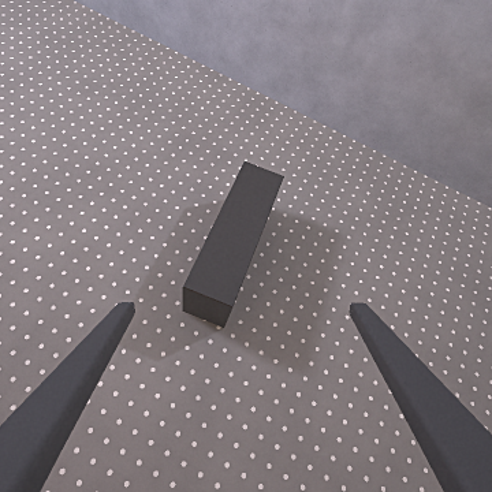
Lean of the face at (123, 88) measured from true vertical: 90 degrees
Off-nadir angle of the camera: 30 degrees
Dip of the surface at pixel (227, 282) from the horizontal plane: 0 degrees
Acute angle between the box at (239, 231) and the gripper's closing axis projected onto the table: 70 degrees
